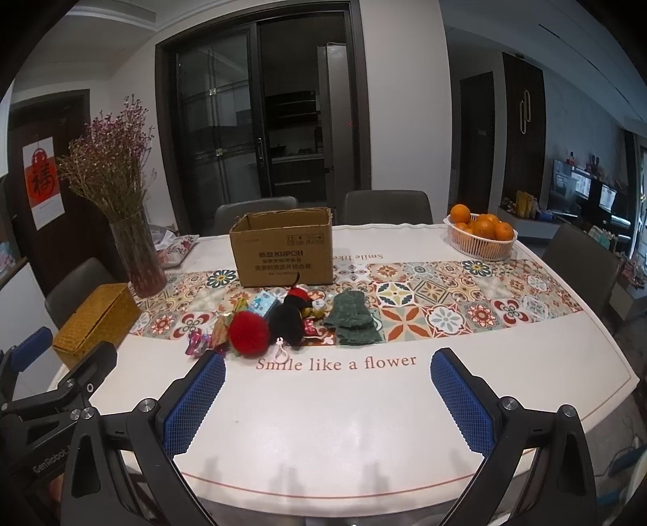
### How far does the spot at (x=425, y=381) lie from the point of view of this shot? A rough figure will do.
approx. 35 cm

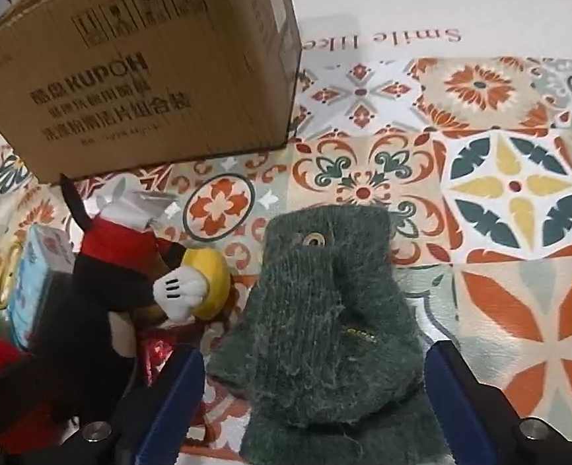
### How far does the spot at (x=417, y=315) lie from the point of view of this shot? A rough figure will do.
approx. 18 cm

